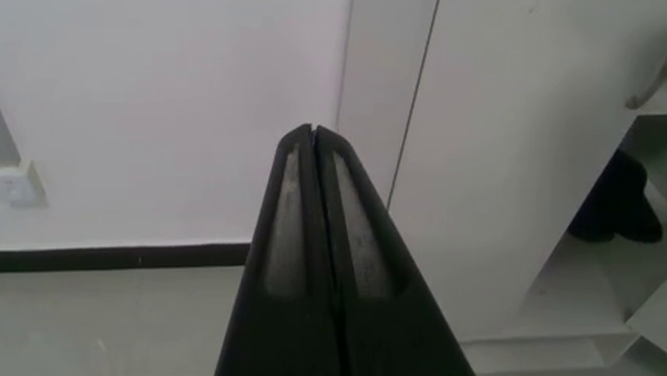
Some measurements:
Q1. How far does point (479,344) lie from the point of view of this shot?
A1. 98.1 centimetres

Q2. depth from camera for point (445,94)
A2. 47.4 centimetres

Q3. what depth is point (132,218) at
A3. 91.8 centimetres

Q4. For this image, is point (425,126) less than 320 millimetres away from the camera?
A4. No

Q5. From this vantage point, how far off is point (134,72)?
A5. 70.7 centimetres

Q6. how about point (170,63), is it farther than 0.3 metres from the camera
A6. Yes

